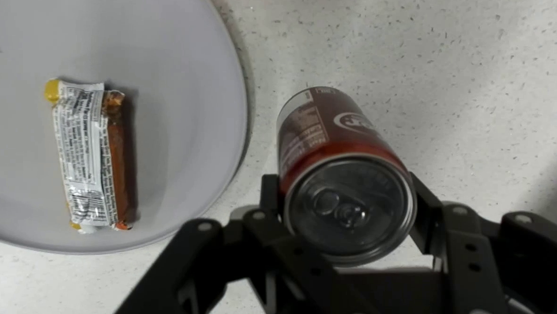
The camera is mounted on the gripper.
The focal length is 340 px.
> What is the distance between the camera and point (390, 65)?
Looks like 25.0 cm.
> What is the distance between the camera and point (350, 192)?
Looks like 14.5 cm.
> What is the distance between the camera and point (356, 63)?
Looks like 24.7 cm.
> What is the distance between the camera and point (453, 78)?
Looks like 26.1 cm.
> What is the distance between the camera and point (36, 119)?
Looks like 24.1 cm.
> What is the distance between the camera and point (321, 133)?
Looks like 15.4 cm.
